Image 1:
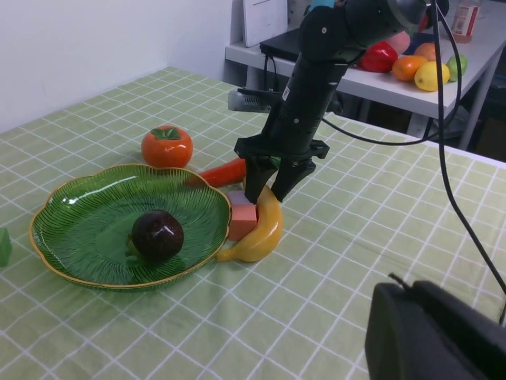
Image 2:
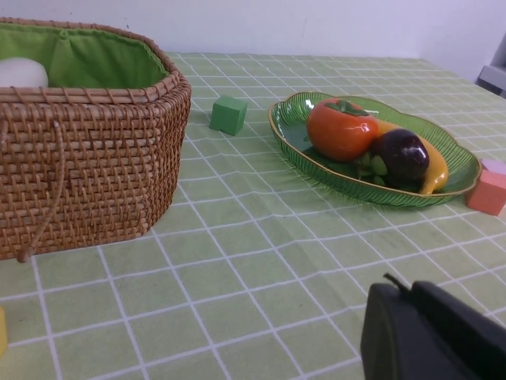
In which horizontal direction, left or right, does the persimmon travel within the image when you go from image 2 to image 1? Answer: left
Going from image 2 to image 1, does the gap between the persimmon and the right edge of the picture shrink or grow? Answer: grow
